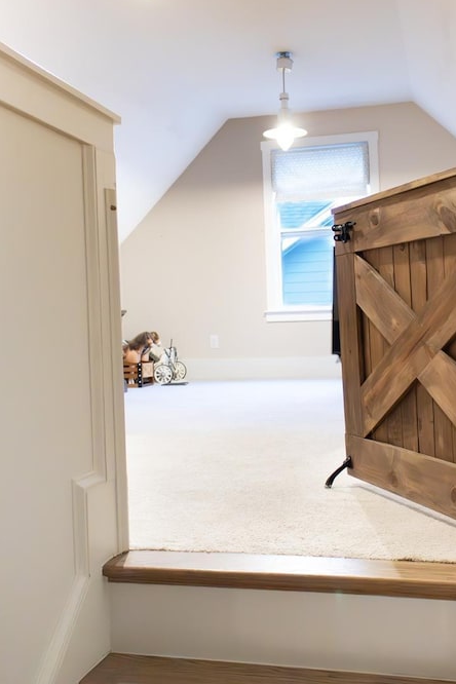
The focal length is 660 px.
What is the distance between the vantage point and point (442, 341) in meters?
1.79

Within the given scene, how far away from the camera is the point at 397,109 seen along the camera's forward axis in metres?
5.30

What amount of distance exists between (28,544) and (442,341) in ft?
3.77

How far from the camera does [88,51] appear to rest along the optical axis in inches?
140

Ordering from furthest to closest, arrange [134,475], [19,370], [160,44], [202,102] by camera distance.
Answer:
[202,102], [160,44], [134,475], [19,370]

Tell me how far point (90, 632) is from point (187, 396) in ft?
10.6

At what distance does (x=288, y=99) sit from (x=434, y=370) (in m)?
3.48

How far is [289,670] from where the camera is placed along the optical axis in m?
1.47

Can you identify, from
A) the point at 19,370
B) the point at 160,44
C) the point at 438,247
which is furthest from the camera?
the point at 160,44

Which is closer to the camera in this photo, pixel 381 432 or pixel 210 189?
pixel 381 432

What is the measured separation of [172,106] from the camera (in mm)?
4668

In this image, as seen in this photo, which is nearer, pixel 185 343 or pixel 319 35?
pixel 319 35

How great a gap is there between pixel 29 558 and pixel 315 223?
4.62 meters

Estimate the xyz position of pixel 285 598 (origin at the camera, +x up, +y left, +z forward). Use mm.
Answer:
(-562, -126, 1487)

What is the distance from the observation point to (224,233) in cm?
571

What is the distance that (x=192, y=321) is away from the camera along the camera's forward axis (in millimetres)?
5813

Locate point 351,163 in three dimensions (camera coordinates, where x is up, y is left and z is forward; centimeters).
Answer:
(149, -103, 542)

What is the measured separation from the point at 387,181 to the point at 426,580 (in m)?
4.43

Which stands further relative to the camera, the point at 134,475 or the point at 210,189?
the point at 210,189

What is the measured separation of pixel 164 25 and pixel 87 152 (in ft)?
7.90

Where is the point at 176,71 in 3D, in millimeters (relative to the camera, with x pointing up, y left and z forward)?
(1756, 336, 4216)

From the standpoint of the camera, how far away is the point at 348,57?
4.27 m

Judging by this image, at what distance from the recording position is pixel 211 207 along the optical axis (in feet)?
18.8
